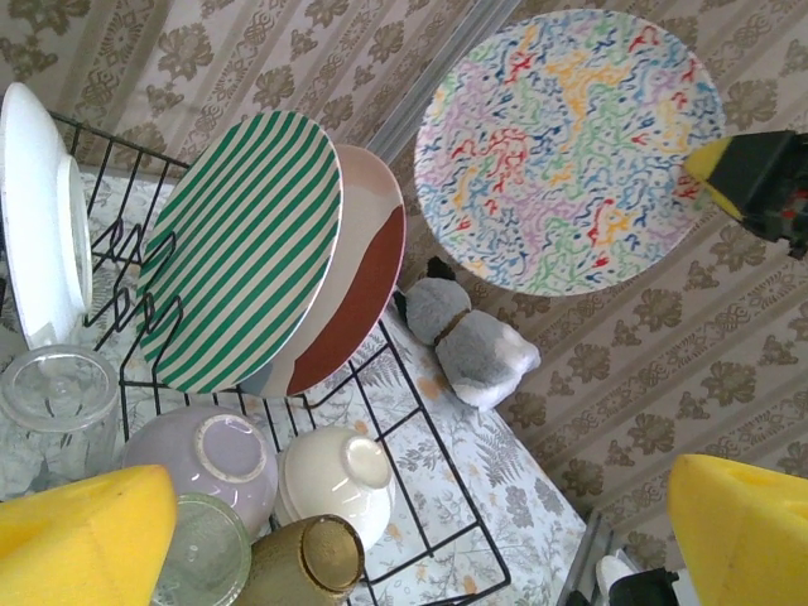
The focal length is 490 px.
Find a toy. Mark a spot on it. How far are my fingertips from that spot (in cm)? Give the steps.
Where the fingertips would meet: pixel (417, 483), depth ≈ 9.4 cm
Toy: pixel (484, 356), depth ≈ 70.8 cm
Ahead = object depth - fingertip depth = 70.8 - 9.4 = 61.4 cm
Right of the fingertips ≈ 10.7 cm
Down from the fingertips ≈ 4.2 cm
Distance = √(ahead² + right² + down²) = √(61.4² + 10.7² + 4.2²) = 62.5 cm
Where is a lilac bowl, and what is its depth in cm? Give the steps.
Location: (215, 453)
Opposite edges: (149, 422), (275, 494)
Size in the image = √((275 - 149)² + (494 - 422)²) = 145 px
Physical size ≈ 9.9 cm
Depth = focal length × physical size / size in the image = 490 × 9.9 / 145 = 33.5 cm
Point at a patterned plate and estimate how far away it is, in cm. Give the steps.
Location: (557, 135)
Opposite edges: (429, 108), (697, 193)
Size in the image = √((697 - 429)² + (193 - 108)²) = 281 px
Physical size ≈ 24.1 cm
Depth = focal length × physical size / size in the image = 490 × 24.1 / 281 = 42.0 cm
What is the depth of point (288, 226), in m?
0.378
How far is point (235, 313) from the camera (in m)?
0.380
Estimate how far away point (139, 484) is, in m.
0.085
